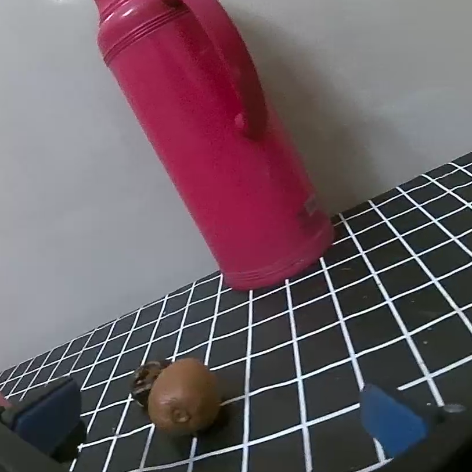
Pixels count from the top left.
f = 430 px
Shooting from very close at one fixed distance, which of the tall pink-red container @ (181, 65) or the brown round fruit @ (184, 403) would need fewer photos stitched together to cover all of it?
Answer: The brown round fruit.
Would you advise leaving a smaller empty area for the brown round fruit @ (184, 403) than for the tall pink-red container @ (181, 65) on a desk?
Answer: Yes.
